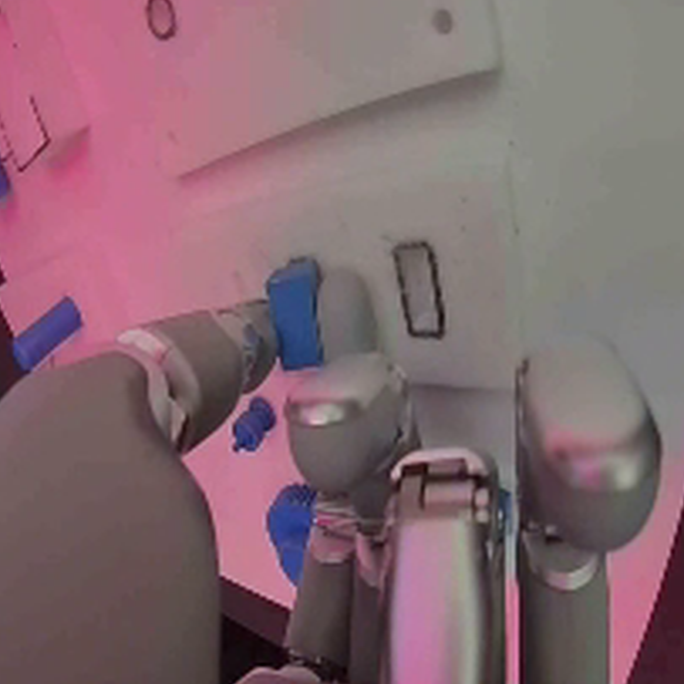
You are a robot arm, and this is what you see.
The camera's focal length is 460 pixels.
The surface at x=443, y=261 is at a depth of 12 cm.
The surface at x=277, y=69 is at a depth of 11 cm.
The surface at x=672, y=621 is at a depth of 14 cm.
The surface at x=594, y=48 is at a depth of 9 cm.
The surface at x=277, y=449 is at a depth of 20 cm.
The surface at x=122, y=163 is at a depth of 16 cm.
